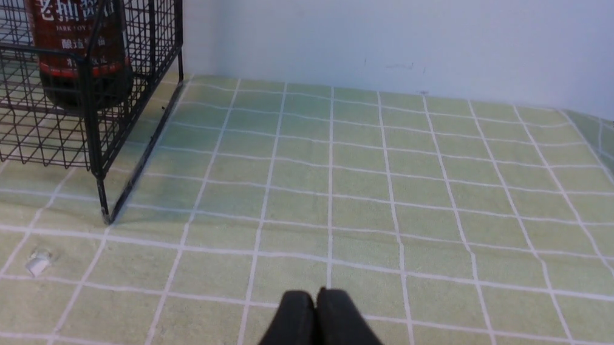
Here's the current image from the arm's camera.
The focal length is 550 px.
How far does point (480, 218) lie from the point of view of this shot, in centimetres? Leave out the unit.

42.5

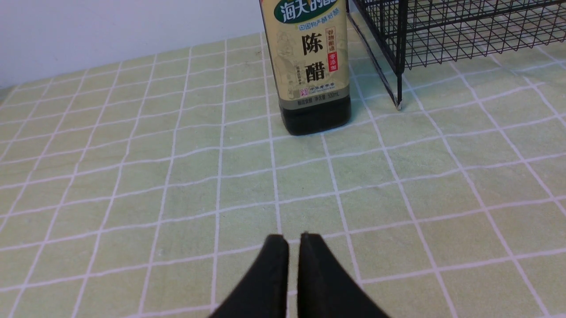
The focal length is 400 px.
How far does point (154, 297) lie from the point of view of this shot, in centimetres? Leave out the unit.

28.6

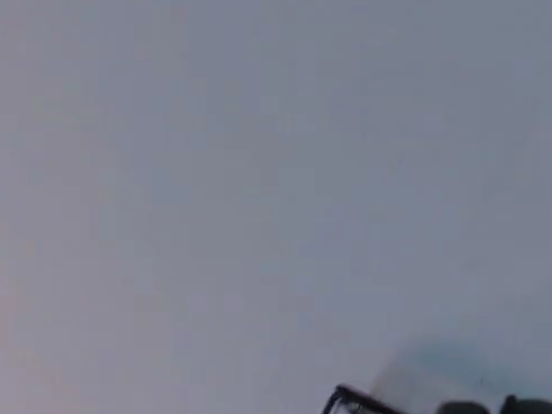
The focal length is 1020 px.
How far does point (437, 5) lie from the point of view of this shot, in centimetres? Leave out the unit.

54.4

